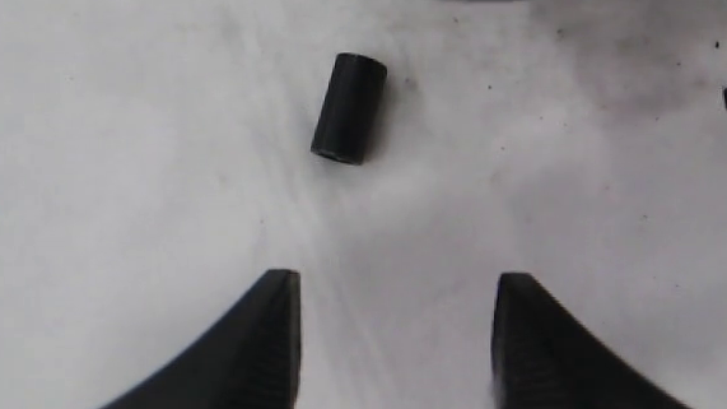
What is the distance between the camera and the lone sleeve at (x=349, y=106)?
about 197 millimeters
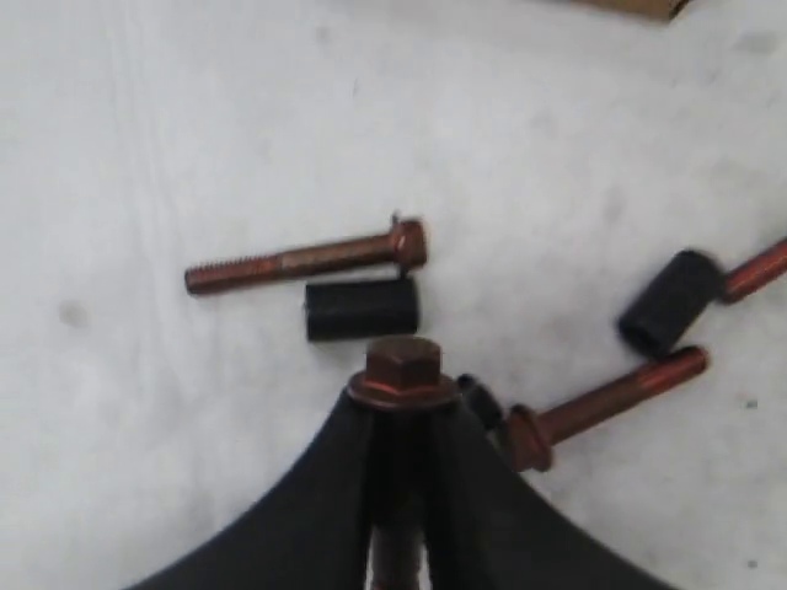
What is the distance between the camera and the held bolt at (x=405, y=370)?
about 104 millimeters
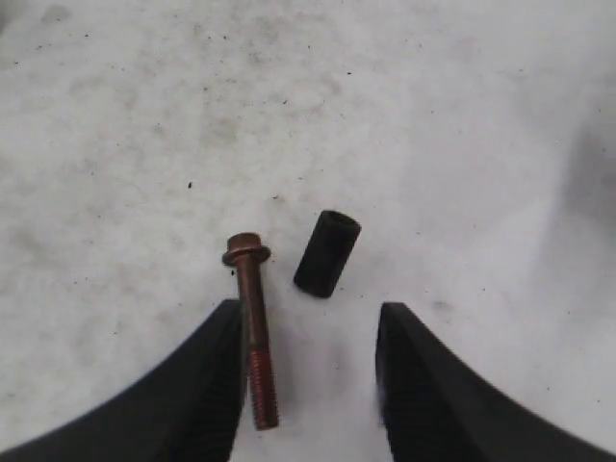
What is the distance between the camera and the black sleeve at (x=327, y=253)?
about 195 millimeters
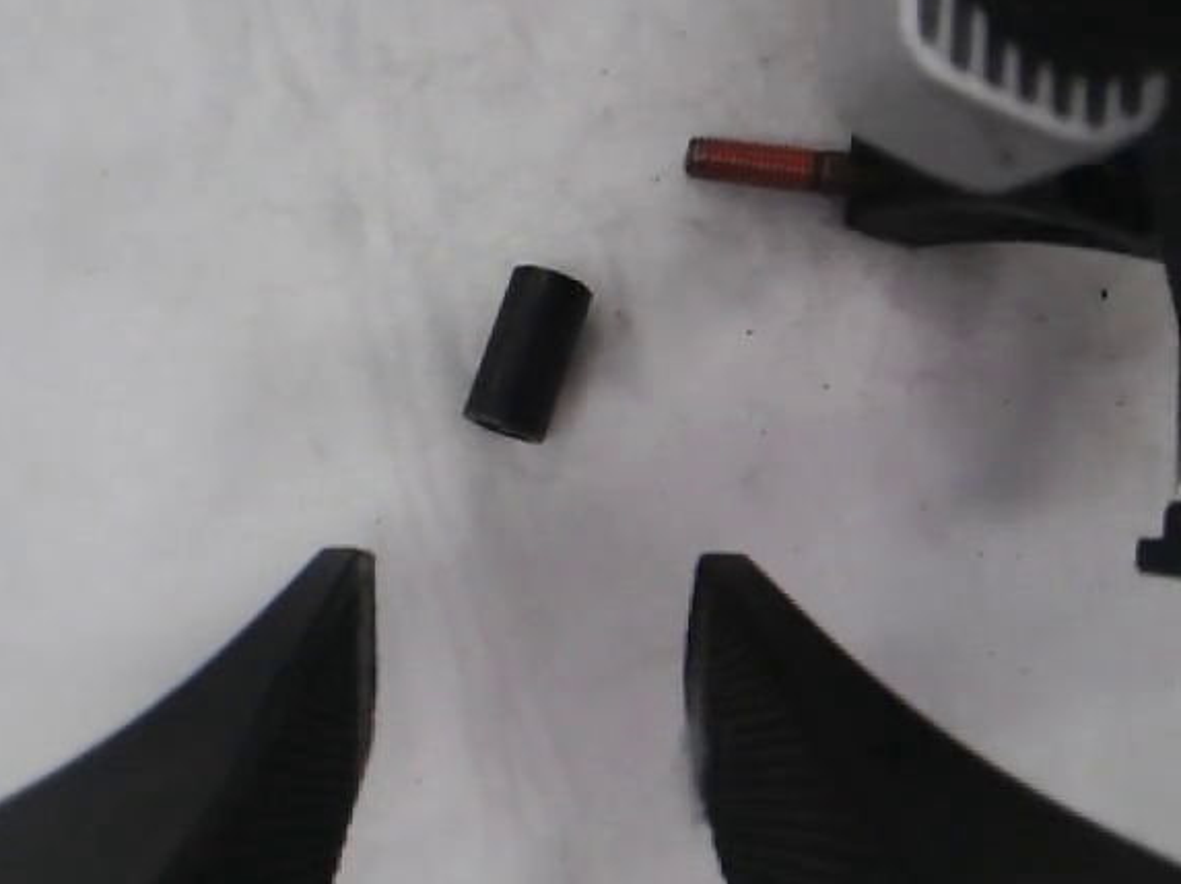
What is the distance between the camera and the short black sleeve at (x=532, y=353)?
about 203 millimeters
